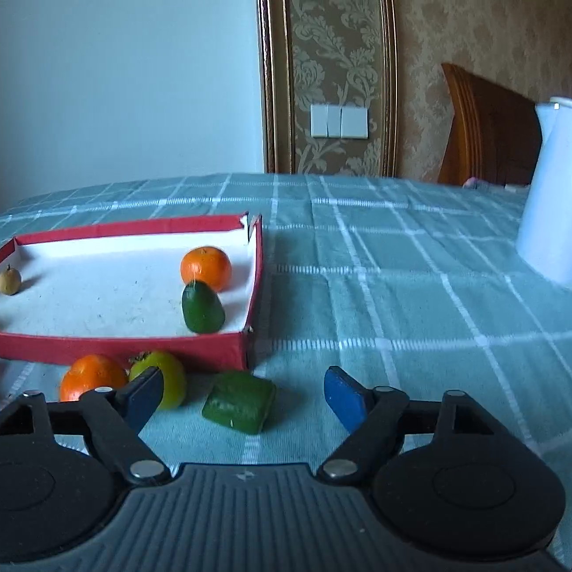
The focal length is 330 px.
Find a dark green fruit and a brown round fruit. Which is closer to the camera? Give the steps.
Dark green fruit: at (204, 316), depth: about 23.3 cm
Brown round fruit: at (9, 280), depth: about 29.1 cm
Comparison: 23.3 < 29.1
Closer to the camera: dark green fruit
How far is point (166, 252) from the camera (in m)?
0.35
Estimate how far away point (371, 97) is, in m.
0.76
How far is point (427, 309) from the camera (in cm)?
25.4
